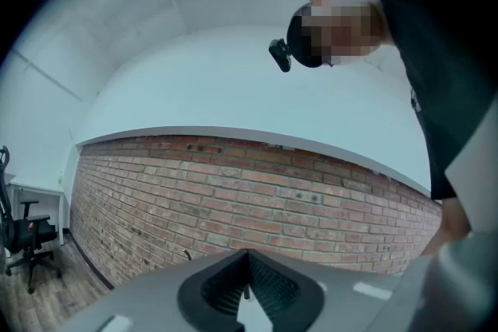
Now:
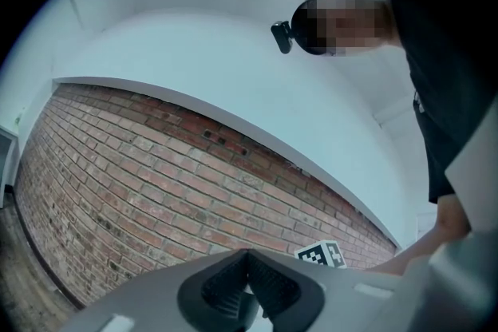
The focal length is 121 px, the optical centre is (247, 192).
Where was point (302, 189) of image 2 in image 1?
[288, 165]
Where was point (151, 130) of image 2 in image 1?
[153, 159]
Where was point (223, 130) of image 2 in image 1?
[200, 139]
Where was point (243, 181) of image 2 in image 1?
[223, 175]
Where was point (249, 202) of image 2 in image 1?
[232, 191]
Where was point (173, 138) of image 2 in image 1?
[168, 159]
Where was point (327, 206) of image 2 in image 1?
[327, 175]
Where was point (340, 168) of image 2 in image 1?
[321, 128]
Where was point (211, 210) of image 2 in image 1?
[202, 205]
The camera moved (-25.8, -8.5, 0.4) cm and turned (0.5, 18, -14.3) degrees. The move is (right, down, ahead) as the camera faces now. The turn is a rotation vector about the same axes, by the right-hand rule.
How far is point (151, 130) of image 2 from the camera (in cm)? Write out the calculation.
In image 1: (153, 159)
Lens distortion: too large to triangulate
Estimated depth ~ 43.8 cm
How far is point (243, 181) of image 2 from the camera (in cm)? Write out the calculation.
In image 1: (223, 175)
Lens distortion: small
Corrected for the turn = (223, 175) rotated by (-0.5, -18, 14.3) degrees = (186, 163)
Disparity in x = 186 - 243 = -57 px
Pixels from centre = 186 - 247 = -61 px
Depth = (focal length * move right - pixels from centre * move ahead) / disparity = (121 * (-25.8) - (-61) * 0.4) / (-57) = (-3121.8 - (-24.4)) / (-57) = -3097.4 / (-57) = 54.3 cm
